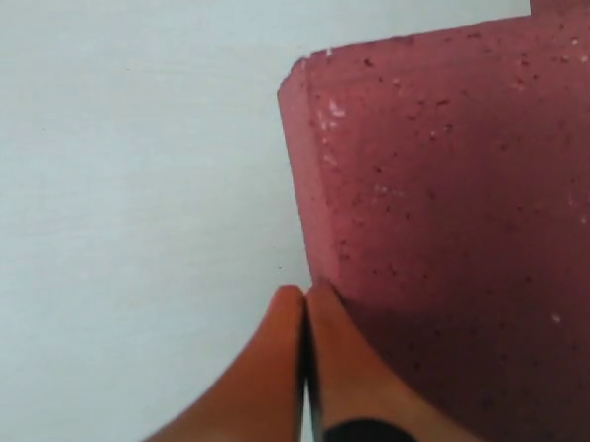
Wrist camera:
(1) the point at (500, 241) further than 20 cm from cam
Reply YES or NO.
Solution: NO
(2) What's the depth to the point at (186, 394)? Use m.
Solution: approximately 0.217 m
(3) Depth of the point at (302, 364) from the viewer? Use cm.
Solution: approximately 9.7 cm
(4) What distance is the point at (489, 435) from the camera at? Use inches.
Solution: approximately 4.5 in
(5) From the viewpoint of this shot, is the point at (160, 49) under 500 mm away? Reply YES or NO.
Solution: YES
